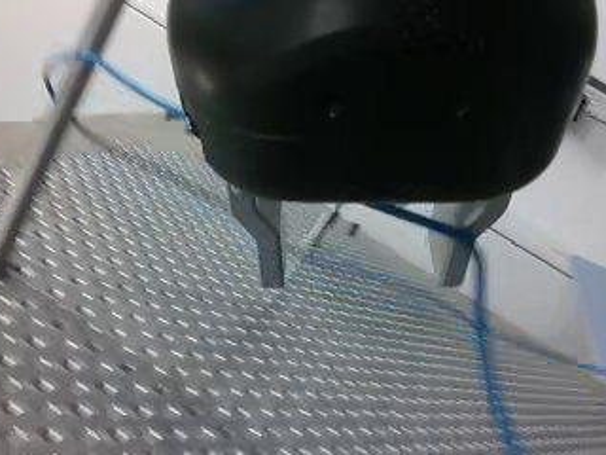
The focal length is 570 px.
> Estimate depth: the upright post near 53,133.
Somewhere near 273 mm.
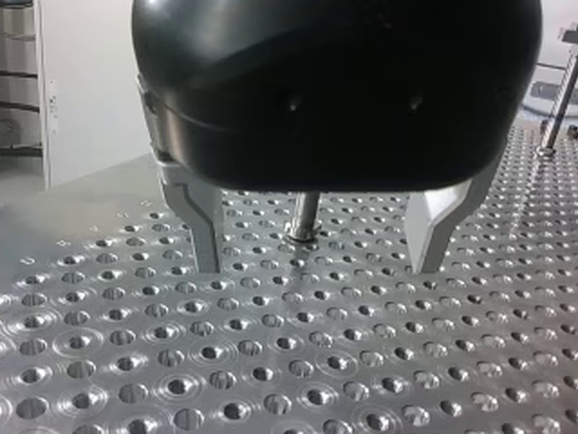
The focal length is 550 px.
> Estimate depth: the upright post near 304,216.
Somewhere near 277 mm.
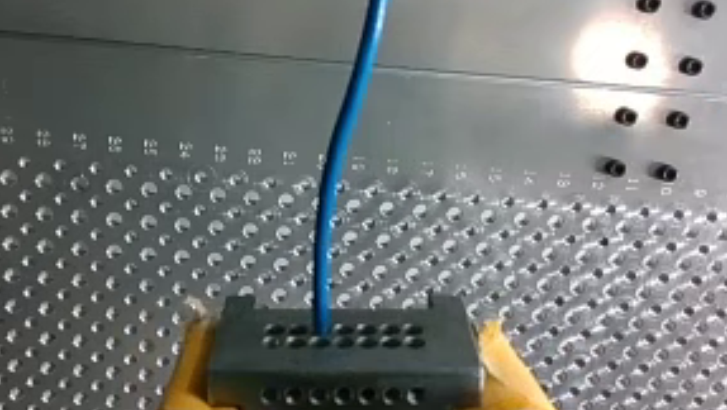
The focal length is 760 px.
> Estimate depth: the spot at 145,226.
Somewhere near 446 mm.
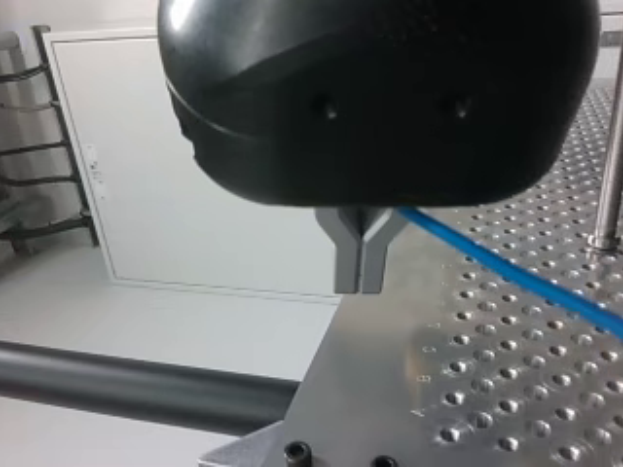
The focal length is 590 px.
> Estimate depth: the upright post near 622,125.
Somewhere near 306 mm.
